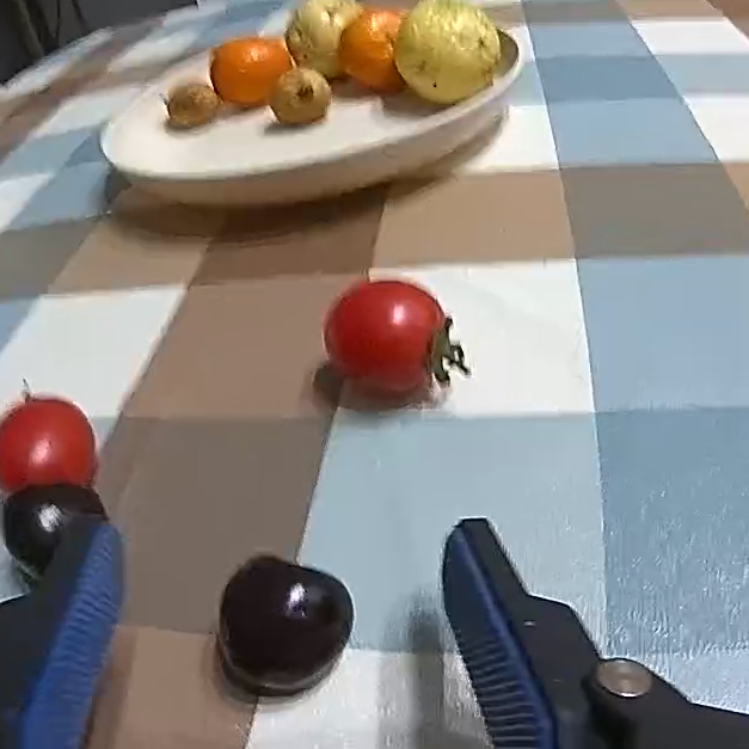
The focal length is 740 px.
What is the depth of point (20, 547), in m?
0.16
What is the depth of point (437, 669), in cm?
12.8
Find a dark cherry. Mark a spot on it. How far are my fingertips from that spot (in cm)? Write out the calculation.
Where the fingertips would meet: pixel (284, 560), depth ≈ 12.9 cm
Dark cherry: pixel (284, 622), depth ≈ 12.4 cm
Forward = object depth - fingertip depth = 12.4 - 12.9 = -0.5 cm
Right of the fingertips ≈ 0.0 cm
Down from the fingertips ≈ 1.0 cm
Straight-line distance = sqrt(forward^2 + right^2 + down^2) = sqrt((-0.5)^2 + 0.0^2 + 1.0^2) = 1.1 cm
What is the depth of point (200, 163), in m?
0.33
